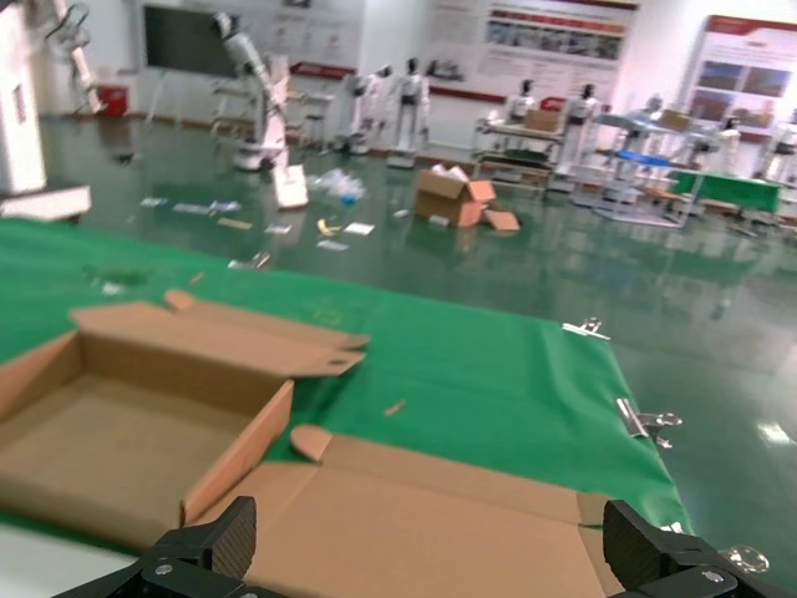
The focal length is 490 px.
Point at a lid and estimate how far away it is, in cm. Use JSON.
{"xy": [147, 324], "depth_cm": 58.5}
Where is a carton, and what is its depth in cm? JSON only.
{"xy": [446, 198], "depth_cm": 452.0}
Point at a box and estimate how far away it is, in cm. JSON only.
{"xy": [371, 520], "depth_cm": 39.6}
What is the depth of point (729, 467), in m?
1.91
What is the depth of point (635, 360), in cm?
263.3
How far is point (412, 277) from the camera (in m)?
3.27
